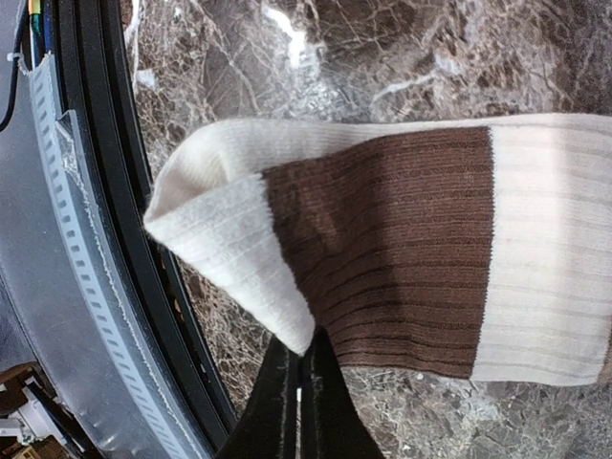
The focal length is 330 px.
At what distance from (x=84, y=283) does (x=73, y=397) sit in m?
0.341

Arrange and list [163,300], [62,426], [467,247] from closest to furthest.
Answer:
[467,247] < [163,300] < [62,426]

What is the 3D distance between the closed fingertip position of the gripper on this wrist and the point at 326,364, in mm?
21

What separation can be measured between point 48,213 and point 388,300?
0.252 m

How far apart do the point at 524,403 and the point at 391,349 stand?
0.061 metres

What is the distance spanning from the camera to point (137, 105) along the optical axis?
132 mm

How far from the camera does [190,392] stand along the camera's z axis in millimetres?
186

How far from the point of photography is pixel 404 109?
85 millimetres

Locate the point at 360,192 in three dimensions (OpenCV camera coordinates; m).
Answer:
(0.017, -0.010, 0.085)

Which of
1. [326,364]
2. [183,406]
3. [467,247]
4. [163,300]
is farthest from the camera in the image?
[183,406]

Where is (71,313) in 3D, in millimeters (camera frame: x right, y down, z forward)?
(-203, 75, 241)

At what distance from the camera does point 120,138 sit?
0.472 ft

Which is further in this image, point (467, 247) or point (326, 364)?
point (467, 247)

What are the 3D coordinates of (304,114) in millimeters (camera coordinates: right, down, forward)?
(3, -37, 99)

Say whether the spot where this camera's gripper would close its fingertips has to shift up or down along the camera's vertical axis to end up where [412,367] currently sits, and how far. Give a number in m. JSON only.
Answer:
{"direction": "down", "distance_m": 0.018}

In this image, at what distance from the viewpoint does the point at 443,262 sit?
0.286ft

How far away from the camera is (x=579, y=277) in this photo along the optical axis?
6.8 cm

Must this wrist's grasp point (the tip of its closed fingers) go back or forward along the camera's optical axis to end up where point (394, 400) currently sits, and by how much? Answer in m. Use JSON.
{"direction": "forward", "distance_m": 0.037}

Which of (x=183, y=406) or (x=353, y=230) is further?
(x=183, y=406)

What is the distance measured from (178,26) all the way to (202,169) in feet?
0.273

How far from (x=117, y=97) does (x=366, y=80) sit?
122 mm

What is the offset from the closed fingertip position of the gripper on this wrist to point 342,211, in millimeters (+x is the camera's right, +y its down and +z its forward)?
(11, -35, 1)

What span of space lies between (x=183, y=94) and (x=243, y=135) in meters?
0.067

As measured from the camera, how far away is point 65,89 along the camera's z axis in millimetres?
159

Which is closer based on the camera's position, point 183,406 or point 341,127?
point 341,127

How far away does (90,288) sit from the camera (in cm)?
20.2

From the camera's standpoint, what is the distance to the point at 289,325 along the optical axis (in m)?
0.073
